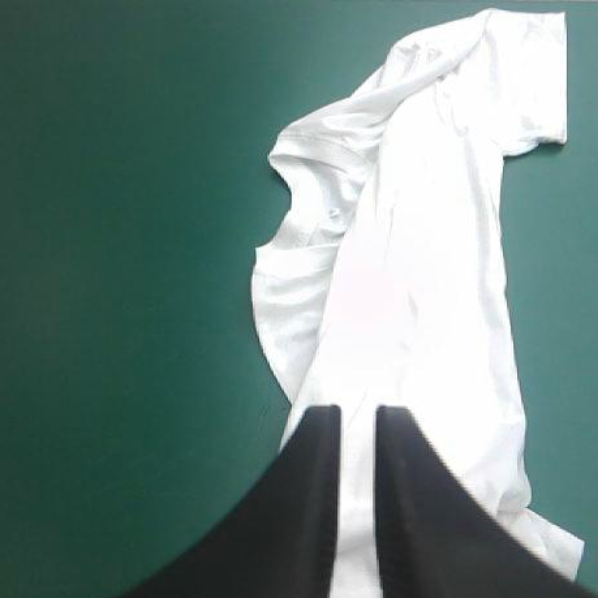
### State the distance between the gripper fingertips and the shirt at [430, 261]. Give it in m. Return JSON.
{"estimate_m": 0.395}

